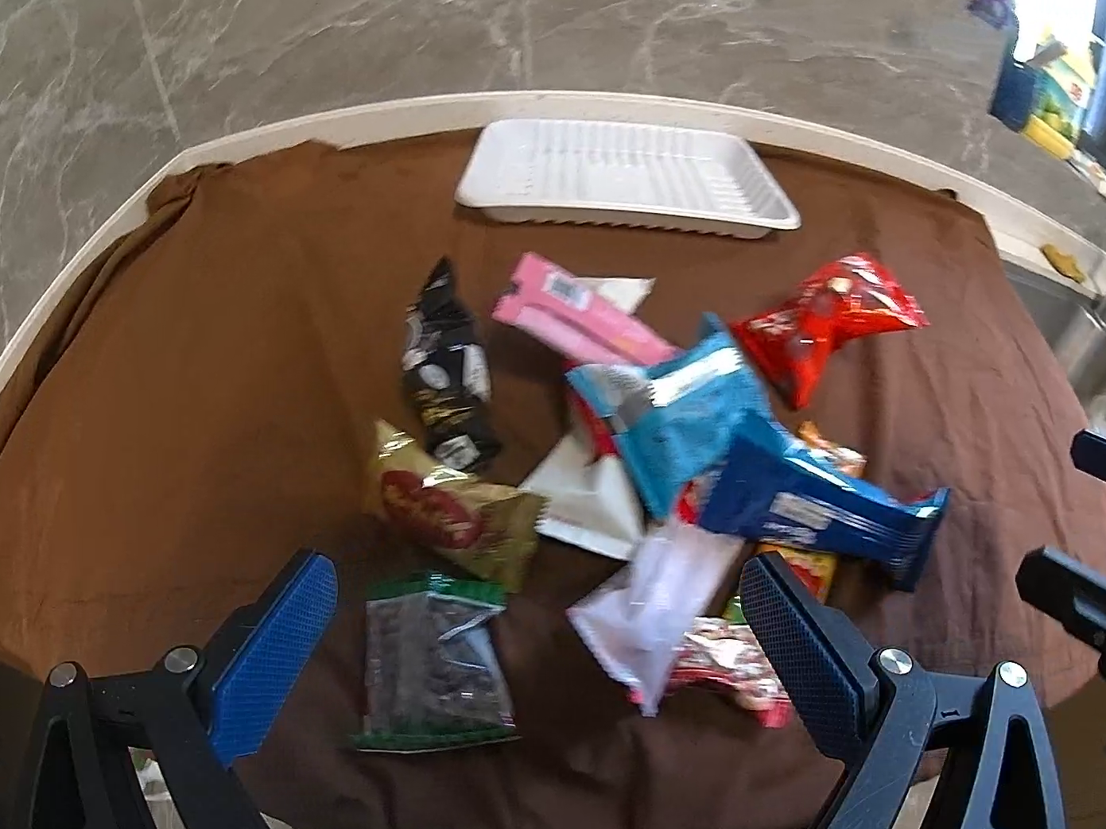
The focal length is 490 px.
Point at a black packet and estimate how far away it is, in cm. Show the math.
Pixel: (446, 368)
Opposite edges: (402, 383), (485, 356)
Size in the image = sqrt((485 - 402)**2 + (383 - 356)**2) = 87 px
Actual size ~ 4.0 cm
Depth = focal length * actual size / size in the image = 490 * 4.0 / 87 = 22.5 cm
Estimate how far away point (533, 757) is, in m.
0.153
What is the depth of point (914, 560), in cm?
17.3
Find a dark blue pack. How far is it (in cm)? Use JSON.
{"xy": [816, 507], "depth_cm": 17.6}
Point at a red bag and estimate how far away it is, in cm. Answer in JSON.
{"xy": [824, 320], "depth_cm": 23.7}
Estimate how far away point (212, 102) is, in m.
0.421
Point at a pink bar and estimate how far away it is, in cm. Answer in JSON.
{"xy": [577, 312], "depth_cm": 23.2}
